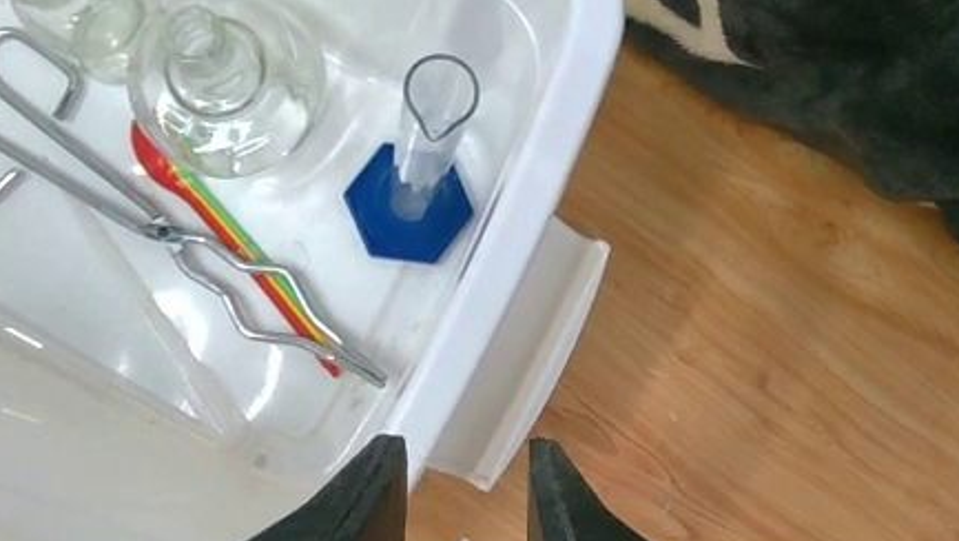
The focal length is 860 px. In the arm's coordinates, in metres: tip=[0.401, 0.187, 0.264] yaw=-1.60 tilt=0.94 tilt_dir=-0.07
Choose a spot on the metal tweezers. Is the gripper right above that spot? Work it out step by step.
Metal tweezers: at (138, 216)
Spot straight below the gripper: (457, 439)
Gap right in the image: about -0.143 m
Gap up in the image: about 0.095 m
Image right, in the arm's axes = (cos(yaw), sin(yaw)) = (cos(-1.60), sin(-1.60)) = (-0.029, -1.000)
Image up, in the arm's axes = (-sin(yaw), cos(yaw)) = (1.000, -0.029)
Move = gap right * image right + gap up * image up = -0.143 * (-0.029, -1.000) + 0.095 * (1.000, -0.029) = (0.099, 0.140) m
Goal = tip + move = (0.401, 0.187) + (0.099, 0.140) = (0.500, 0.327) m
Distance to move = sqrt(0.099^2 + 0.140^2) = 0.171 m
Lined up (within 0.02 m)? 0.171 >= 0.02, so no
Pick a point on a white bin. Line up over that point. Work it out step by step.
White bin: at (45, 429)
Spot straight below the gripper: (457, 439)
Gap right in the image: about -0.155 m
Gap up in the image: about -0.001 m
Image right, in the arm's axes = (cos(yaw), sin(yaw)) = (cos(-1.60), sin(-1.60)) = (-0.029, -1.000)
Image up, in the arm's axes = (-sin(yaw), cos(yaw)) = (1.000, -0.029)
Move = gap right * image right + gap up * image up = -0.155 * (-0.029, -1.000) + (-0.001) * (1.000, -0.029) = (0.003, 0.155) m
Goal = tip + move = (0.401, 0.187) + (0.003, 0.155) = (0.404, 0.342) m
Distance to move = sqrt(0.003^2 + 0.155^2) = 0.155 m
Lined up already (within 0.02 m)? 0.155 >= 0.02, so no
